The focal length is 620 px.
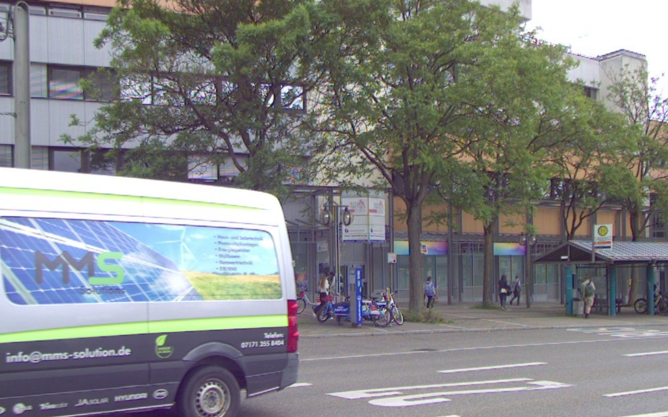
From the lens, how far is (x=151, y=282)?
6004mm

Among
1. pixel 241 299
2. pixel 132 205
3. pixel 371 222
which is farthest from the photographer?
pixel 371 222

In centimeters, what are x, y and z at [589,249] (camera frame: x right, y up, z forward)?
(1097, -179, 2890)

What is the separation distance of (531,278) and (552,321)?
20.6 meters

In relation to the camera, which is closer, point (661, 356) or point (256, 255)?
point (256, 255)

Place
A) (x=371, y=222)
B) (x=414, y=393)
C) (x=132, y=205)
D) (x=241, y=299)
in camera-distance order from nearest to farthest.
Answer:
(x=132, y=205) → (x=241, y=299) → (x=414, y=393) → (x=371, y=222)

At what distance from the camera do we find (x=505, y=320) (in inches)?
906

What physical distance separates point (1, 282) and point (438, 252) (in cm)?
3451

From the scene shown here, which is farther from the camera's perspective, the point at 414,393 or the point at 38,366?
the point at 414,393

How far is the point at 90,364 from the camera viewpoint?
5445 millimetres

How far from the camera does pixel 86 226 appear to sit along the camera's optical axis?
18.7ft

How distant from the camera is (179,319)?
6.13 meters

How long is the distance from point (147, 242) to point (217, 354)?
1362mm

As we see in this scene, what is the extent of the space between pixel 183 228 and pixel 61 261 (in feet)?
4.43

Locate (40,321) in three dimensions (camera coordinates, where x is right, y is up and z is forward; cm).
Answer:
(-264, -97, 526)

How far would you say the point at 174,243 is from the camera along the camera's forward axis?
246 inches

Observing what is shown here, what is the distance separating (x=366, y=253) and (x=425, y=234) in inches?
128

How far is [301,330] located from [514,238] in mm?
33740

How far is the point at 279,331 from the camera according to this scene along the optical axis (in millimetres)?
6891

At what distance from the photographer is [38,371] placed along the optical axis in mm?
5202

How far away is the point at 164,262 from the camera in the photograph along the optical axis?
20.1 ft

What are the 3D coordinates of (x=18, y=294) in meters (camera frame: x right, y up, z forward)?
(-2.80, -0.72, 5.16)

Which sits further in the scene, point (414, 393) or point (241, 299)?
point (414, 393)
